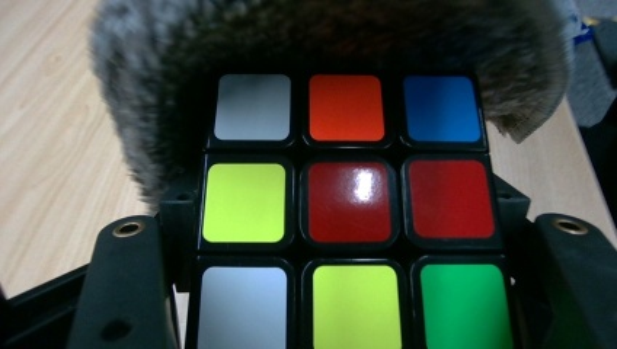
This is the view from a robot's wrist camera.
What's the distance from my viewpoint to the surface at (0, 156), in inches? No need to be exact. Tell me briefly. 9 in from the camera.
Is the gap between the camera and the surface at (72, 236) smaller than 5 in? Nope
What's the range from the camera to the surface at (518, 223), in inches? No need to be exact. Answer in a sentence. I'd estimate 3 in.
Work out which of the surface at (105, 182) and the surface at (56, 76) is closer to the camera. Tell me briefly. The surface at (105, 182).
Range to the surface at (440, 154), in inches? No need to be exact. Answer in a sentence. That's 3 in.
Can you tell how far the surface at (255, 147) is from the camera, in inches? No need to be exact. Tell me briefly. 3 in or so.
